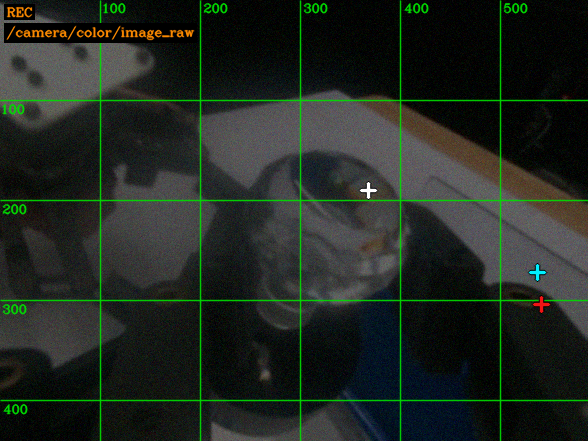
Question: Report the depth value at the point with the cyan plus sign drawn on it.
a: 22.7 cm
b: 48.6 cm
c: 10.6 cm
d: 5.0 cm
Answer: a

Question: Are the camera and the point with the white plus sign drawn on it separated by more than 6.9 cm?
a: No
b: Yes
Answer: b

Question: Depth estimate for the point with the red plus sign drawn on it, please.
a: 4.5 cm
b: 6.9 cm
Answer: b

